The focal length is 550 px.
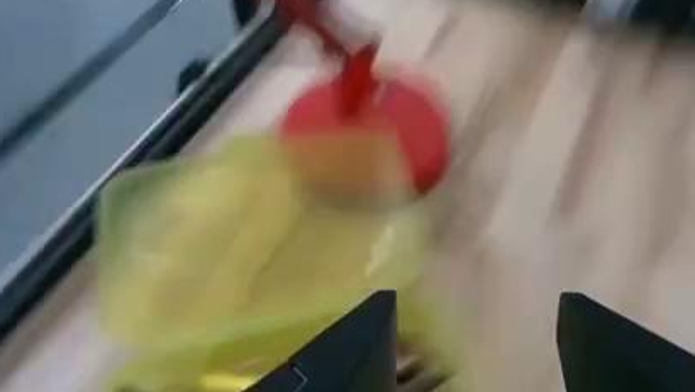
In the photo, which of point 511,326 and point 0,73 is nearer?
point 511,326

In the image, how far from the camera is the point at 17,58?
1.825 meters

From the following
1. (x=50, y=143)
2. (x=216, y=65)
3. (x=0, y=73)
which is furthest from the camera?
(x=0, y=73)

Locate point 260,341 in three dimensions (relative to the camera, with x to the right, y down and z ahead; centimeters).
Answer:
(-5.9, 10.1, 38.9)

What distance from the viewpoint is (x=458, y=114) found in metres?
0.512

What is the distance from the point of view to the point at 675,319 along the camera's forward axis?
14.87 inches

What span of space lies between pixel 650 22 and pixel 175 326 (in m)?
0.548

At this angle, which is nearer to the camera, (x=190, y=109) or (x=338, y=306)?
(x=338, y=306)

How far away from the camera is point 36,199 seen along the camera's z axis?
0.457 m

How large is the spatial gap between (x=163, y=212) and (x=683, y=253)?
42.1 cm

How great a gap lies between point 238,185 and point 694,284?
378mm

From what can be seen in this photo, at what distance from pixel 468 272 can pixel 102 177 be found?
0.977 feet

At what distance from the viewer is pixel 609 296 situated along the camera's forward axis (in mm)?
394

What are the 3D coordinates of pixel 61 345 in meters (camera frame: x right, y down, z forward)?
(-0.192, 0.102, 0.399)

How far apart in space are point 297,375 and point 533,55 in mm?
552

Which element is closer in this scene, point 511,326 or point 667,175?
point 511,326

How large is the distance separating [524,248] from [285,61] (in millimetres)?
300

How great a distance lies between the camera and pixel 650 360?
69mm

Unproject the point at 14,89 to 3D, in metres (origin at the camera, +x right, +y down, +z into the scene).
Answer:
(-0.948, -0.305, 1.743)

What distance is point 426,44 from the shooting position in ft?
1.873

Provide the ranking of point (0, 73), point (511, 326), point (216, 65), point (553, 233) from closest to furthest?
point (511, 326) → point (553, 233) → point (216, 65) → point (0, 73)

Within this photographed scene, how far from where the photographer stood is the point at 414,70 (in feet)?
1.801

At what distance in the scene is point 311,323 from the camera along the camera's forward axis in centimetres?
38.6
